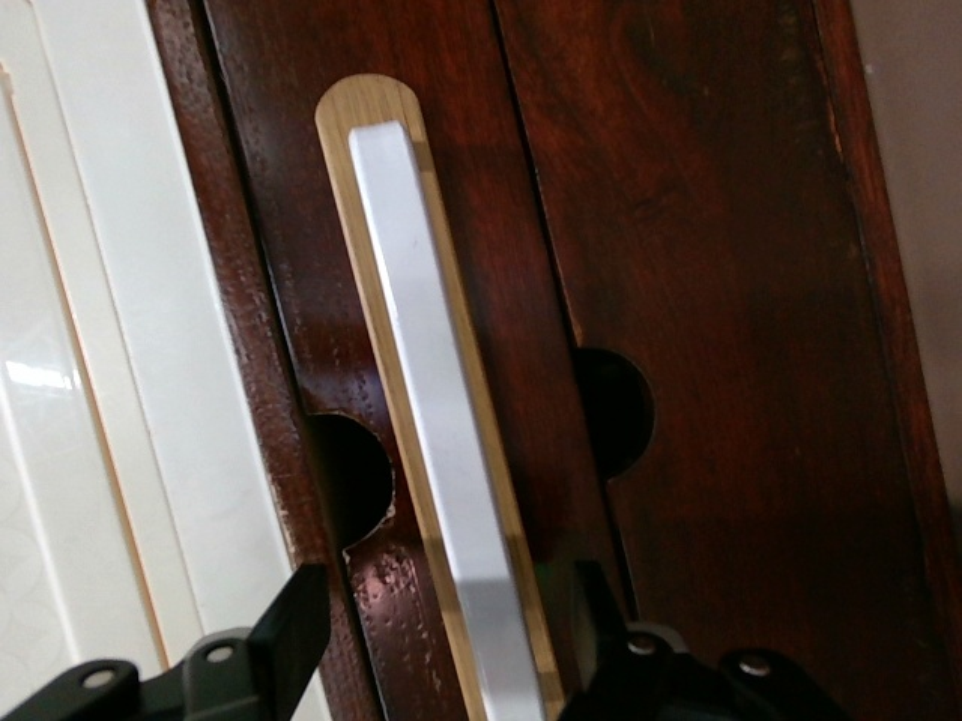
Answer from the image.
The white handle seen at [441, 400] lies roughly 2.1 in from the fingertips.
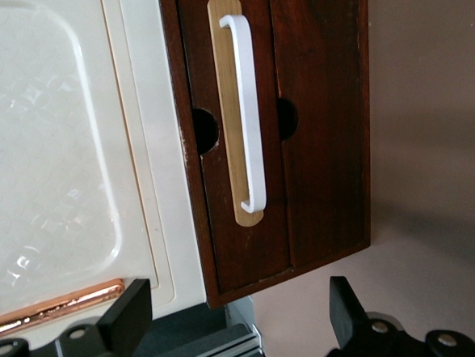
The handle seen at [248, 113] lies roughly 5.0 in from the fingertips.
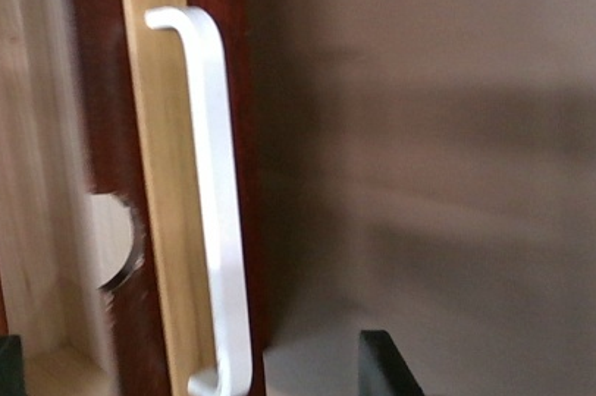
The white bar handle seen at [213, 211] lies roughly 2.2 in from the fingertips.
